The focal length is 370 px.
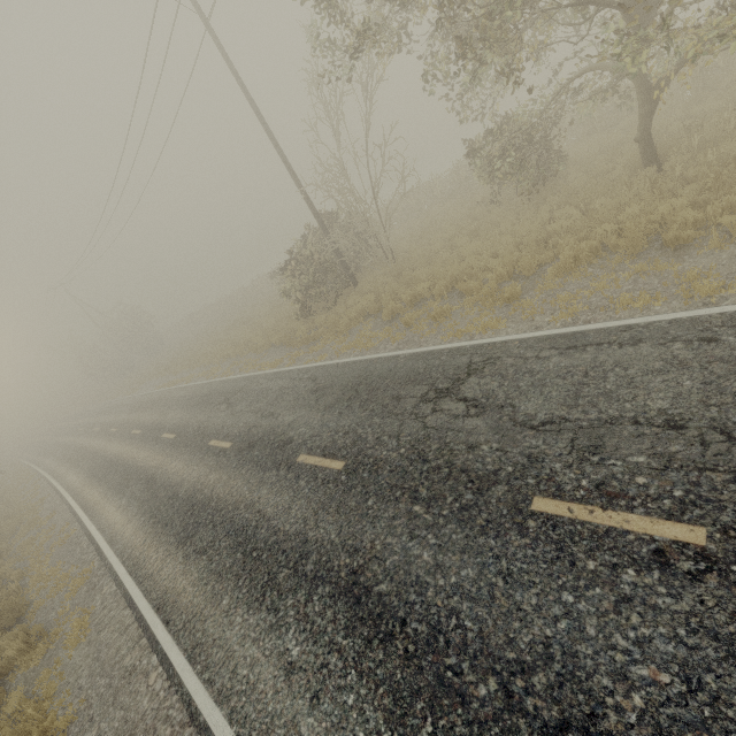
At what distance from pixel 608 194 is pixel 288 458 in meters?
10.8

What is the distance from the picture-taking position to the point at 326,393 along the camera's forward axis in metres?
9.80

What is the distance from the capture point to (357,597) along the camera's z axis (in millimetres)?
4605

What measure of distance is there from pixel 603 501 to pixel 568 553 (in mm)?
682

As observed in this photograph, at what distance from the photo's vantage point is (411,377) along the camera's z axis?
812cm

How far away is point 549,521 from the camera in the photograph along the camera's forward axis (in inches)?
159

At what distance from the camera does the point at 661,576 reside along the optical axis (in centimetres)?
317

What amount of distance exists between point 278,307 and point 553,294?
18.3 m

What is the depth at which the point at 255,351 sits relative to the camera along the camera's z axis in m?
18.7

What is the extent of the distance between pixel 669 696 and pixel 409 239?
719 inches

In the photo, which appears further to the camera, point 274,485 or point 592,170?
point 592,170

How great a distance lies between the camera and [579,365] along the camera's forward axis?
571 cm

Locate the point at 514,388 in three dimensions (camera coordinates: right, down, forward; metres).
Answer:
(2.41, 0.33, 6.05)

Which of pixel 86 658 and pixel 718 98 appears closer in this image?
pixel 86 658

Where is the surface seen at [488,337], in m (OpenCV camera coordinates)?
(2.63, -0.67, 8.05)

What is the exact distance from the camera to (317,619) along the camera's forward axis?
4.68 meters

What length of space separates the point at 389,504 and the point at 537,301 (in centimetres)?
553

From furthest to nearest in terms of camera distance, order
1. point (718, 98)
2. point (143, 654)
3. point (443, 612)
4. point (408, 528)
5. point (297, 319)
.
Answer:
point (297, 319) → point (718, 98) → point (143, 654) → point (408, 528) → point (443, 612)

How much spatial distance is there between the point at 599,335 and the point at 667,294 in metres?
1.41

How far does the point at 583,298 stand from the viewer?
7.39 m

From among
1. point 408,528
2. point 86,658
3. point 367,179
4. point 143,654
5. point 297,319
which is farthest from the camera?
point 367,179

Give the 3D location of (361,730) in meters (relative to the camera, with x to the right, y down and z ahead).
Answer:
(-0.06, 3.48, 3.53)
